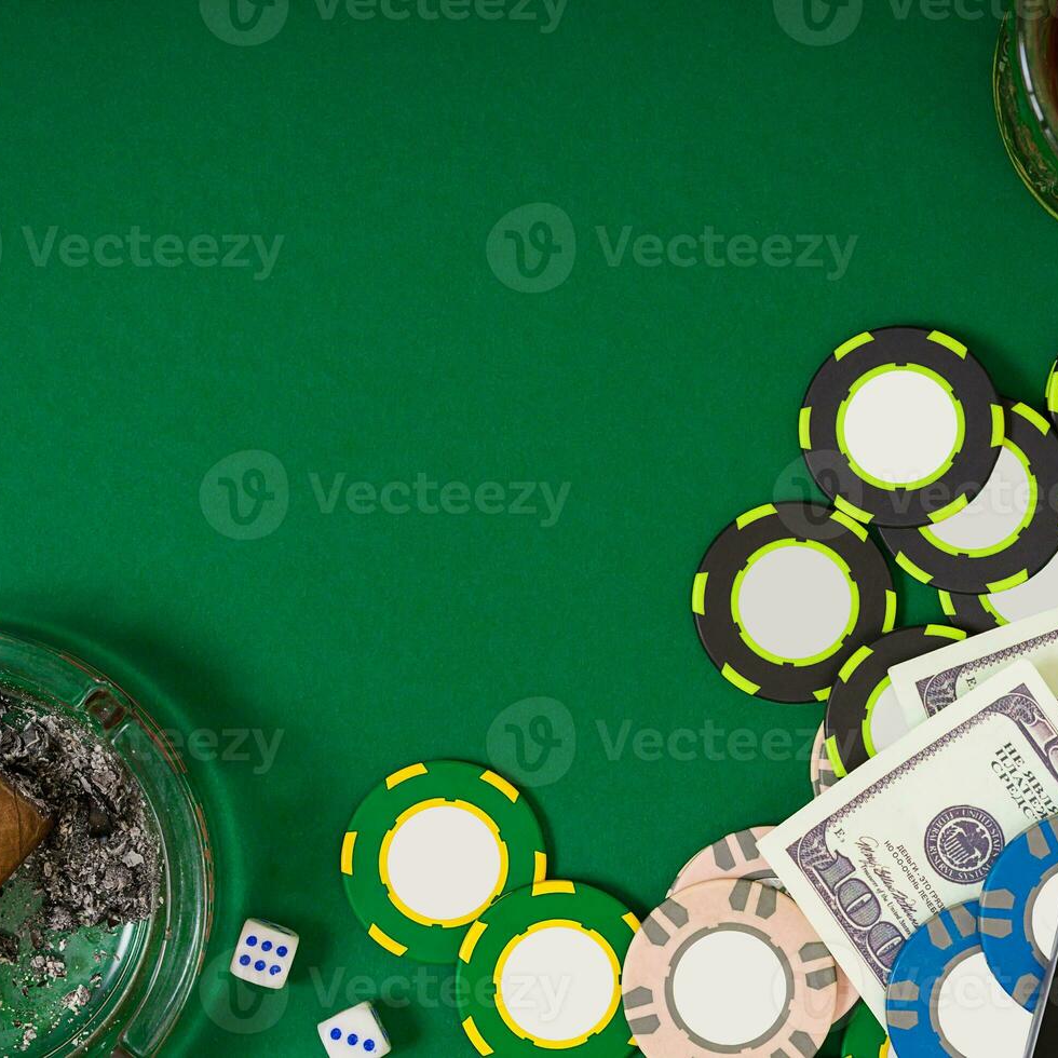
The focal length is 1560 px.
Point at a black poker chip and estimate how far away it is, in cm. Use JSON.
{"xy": [901, 425], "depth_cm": 30.5}
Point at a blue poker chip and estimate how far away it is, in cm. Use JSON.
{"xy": [1028, 903], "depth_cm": 29.4}
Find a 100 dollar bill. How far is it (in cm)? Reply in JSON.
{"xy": [928, 821], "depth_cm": 30.1}
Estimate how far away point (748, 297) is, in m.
0.309
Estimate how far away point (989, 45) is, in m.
0.310
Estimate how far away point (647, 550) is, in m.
0.308
